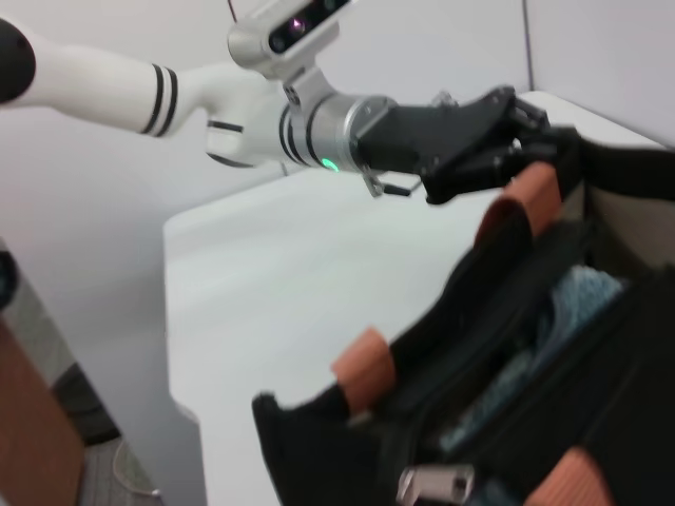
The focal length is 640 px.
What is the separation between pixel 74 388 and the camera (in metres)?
1.83

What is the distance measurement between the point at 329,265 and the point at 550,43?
46.2 centimetres

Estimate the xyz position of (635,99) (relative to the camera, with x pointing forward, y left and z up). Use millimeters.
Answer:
(764, -344, 184)

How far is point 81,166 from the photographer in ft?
2.81

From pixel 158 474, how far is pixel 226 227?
587mm

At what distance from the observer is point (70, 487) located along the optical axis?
1.57 metres

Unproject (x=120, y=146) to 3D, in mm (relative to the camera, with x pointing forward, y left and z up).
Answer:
(858, 299, 145)

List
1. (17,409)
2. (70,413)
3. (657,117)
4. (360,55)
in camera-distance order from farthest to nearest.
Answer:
(70,413)
(17,409)
(360,55)
(657,117)

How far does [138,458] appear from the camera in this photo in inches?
45.25

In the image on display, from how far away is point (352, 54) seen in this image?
88.4cm

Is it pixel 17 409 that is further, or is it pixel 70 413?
pixel 70 413

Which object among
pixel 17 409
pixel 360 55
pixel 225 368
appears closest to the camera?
pixel 225 368

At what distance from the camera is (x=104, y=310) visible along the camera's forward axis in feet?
3.17

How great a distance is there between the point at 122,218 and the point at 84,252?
0.07 m

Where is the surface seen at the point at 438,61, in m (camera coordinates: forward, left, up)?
(0.919, -0.134, 0.277)

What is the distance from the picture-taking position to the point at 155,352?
3.359ft

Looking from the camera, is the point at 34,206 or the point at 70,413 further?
the point at 70,413

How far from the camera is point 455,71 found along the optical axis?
0.93 metres

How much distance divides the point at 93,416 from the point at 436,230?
1377mm

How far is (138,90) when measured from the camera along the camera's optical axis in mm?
561

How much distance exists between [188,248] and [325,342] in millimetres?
308

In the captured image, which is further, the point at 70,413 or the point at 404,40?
the point at 70,413

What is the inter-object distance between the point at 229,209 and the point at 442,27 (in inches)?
15.38
